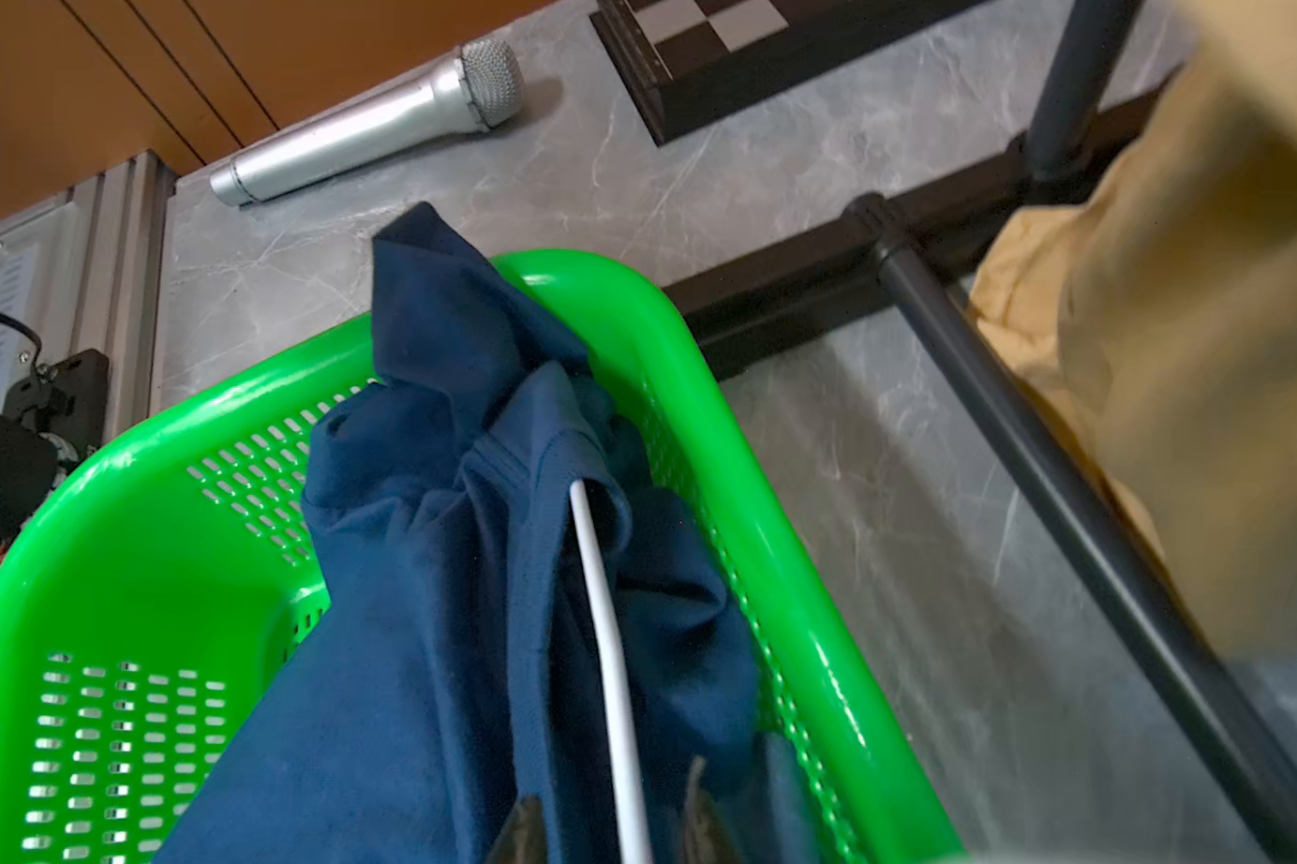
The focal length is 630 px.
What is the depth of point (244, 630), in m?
0.29
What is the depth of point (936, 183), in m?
0.28
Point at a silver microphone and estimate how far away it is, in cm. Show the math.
Location: (369, 127)
Opposite edges: (229, 206), (519, 69)
Size in the image = √((519 - 229)² + (206 - 69)²) = 321 px
Actual size ≈ 23.3 cm
Distance = focal length · actual size / size in the image = 630 · 23.3 / 321 = 45.7 cm
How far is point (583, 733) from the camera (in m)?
0.15
